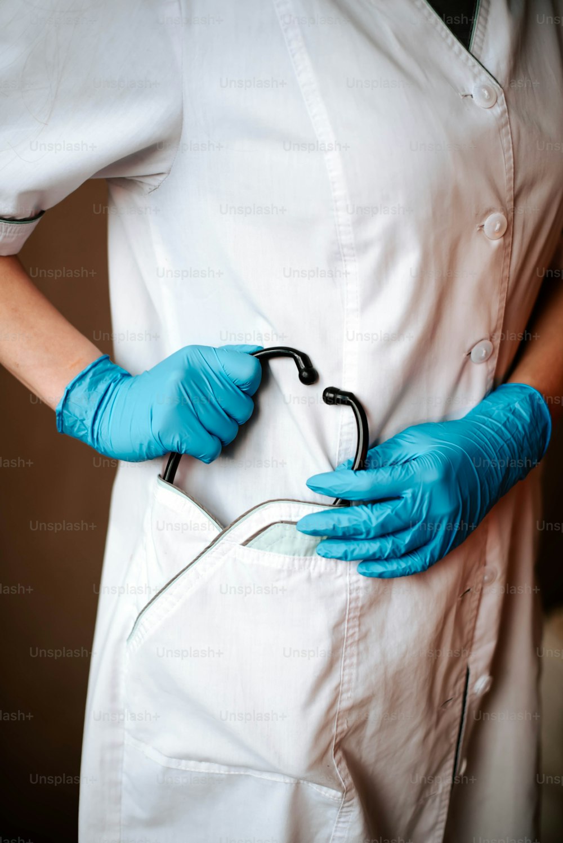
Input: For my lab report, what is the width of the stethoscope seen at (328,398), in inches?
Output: 5.5
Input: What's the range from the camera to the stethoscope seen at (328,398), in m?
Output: 0.733
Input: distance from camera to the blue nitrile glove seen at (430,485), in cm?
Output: 75.8
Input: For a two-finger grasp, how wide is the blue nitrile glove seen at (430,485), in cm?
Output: 9.1
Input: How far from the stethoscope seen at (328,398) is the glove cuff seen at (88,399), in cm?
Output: 19.5
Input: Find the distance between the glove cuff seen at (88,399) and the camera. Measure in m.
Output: 0.800
